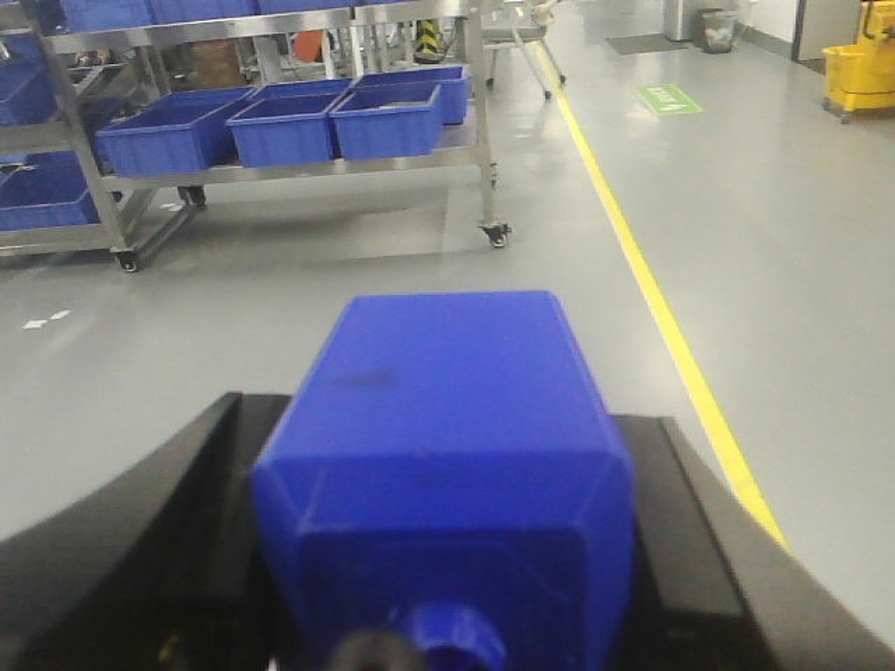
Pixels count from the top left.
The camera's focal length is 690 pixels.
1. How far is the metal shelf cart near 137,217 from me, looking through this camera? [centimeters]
281.3 cm
